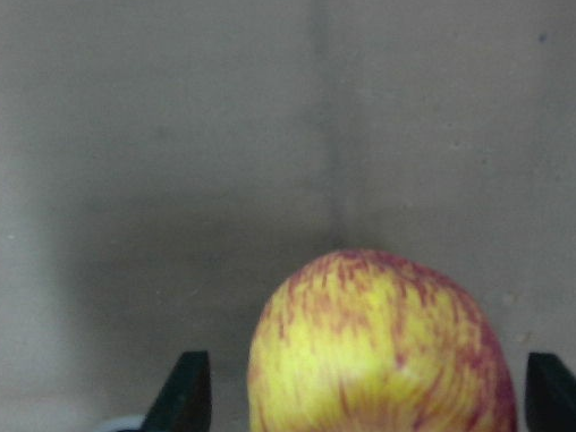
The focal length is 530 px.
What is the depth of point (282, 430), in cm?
11.1
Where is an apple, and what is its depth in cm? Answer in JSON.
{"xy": [377, 366], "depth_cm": 10.7}
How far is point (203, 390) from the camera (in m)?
0.131
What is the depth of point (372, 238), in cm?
16.7
